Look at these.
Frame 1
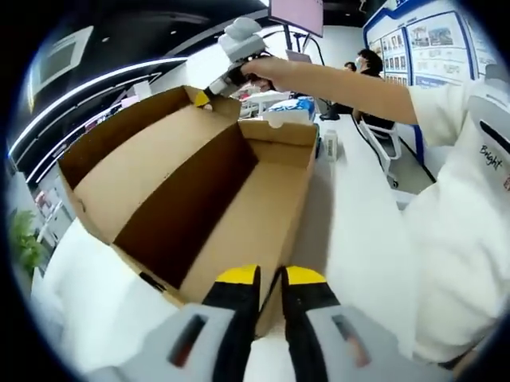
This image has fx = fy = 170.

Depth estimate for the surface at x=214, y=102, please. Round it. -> 27 cm
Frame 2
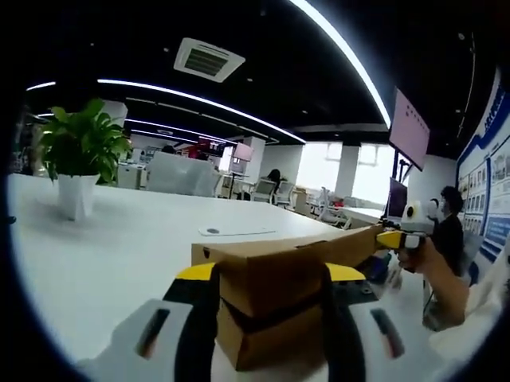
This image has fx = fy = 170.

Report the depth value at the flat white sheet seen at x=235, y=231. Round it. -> 55 cm
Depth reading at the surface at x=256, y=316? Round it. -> 9 cm
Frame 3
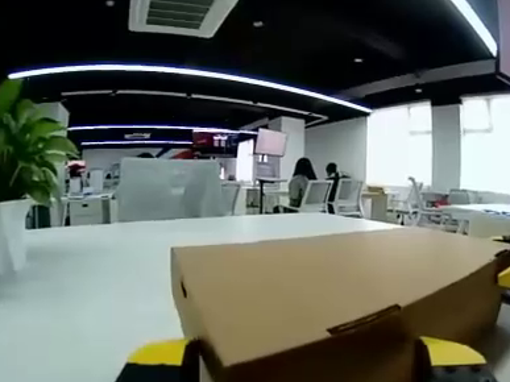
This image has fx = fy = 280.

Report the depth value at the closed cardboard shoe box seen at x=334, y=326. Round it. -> 9 cm
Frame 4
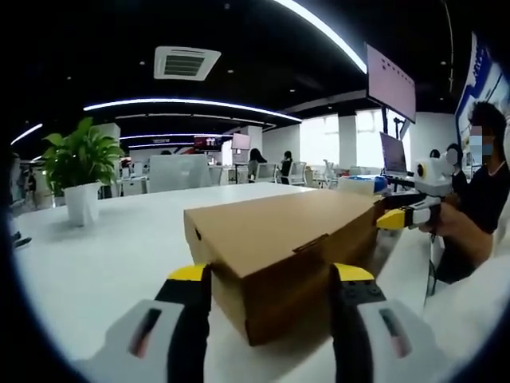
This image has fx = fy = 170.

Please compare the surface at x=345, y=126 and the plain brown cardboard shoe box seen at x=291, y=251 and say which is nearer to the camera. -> the plain brown cardboard shoe box seen at x=291, y=251
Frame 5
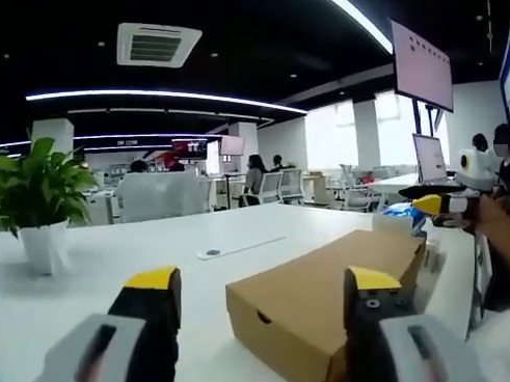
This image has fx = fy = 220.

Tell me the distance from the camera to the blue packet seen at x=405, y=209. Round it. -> 41 cm
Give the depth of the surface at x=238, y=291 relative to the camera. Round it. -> 23 cm
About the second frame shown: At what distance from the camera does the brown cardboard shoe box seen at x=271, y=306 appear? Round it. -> 10 cm
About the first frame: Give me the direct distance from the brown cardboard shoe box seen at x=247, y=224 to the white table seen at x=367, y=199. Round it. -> 19 cm
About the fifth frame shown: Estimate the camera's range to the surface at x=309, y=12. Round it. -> 193 cm
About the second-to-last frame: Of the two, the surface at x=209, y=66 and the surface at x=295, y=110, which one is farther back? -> the surface at x=295, y=110
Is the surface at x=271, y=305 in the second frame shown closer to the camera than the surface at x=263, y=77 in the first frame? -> yes
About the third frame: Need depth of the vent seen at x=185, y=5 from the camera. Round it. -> 207 cm
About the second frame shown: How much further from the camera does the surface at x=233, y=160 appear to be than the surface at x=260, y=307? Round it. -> 378 cm
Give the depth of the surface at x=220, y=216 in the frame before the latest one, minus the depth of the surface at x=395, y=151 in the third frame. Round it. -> -477 cm
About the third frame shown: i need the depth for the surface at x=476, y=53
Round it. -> 260 cm
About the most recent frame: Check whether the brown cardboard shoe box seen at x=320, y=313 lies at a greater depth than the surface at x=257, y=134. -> no
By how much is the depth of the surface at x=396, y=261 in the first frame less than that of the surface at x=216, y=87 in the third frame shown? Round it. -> 487 cm
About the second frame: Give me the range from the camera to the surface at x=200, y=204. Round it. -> 82 cm
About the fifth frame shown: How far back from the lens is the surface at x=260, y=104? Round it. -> 480 cm
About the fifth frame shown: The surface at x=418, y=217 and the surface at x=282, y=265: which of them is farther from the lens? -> the surface at x=418, y=217
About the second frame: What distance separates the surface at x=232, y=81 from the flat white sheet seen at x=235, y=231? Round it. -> 328 cm
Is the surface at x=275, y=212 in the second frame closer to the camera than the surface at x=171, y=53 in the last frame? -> yes
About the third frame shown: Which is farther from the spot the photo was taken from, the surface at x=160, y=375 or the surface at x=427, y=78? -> the surface at x=427, y=78
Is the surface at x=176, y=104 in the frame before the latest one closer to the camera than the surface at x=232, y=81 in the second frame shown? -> no
